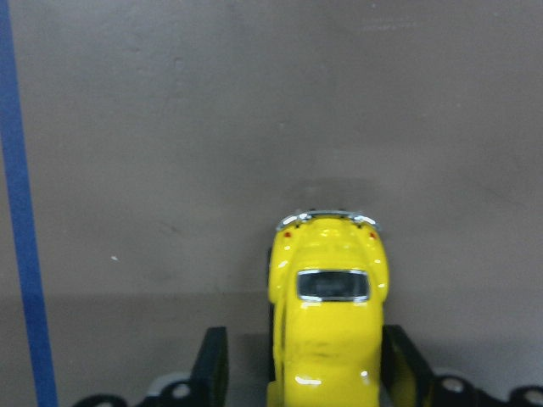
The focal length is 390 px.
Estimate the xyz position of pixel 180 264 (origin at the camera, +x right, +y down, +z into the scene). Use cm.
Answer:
(-4.4, 2.9, 17.7)

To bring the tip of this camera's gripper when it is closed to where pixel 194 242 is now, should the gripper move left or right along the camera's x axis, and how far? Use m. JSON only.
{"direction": "left", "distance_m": 0.048}

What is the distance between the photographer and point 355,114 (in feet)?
0.541

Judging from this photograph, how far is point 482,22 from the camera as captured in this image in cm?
15.8

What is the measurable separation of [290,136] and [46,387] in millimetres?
168

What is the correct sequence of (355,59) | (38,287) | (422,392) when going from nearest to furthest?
1. (422,392)
2. (355,59)
3. (38,287)

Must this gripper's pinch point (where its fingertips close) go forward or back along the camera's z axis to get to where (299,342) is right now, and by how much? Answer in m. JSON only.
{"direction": "back", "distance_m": 0.024}

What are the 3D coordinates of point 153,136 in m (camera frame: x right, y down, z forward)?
(-0.053, -0.028, 0.169)

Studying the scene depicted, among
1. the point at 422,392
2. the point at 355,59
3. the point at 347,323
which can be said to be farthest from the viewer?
the point at 355,59

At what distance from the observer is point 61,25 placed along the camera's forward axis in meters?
0.164

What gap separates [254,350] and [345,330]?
0.064 m

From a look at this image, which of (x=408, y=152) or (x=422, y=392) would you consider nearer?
(x=422, y=392)

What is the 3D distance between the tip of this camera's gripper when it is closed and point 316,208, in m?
0.058

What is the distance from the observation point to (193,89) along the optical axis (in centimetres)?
16.6

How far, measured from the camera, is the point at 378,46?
0.161 m

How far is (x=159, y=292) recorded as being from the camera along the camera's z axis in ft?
0.590

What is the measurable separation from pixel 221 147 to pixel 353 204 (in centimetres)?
6.2

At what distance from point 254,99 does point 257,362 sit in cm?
12.0

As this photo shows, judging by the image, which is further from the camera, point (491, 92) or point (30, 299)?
point (30, 299)

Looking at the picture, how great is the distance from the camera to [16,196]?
0.176 m

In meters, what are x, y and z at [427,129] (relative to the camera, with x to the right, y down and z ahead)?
(0.063, -0.030, 0.165)

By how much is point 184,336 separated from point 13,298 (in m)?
0.083

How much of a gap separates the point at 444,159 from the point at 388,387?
9.4cm

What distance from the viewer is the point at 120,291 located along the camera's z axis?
0.592 ft

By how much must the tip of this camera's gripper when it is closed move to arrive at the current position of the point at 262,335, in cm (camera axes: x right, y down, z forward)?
(-1.7, 0.2, 2.1)

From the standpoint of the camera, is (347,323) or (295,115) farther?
(295,115)

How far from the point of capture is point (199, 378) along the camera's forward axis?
0.116 meters
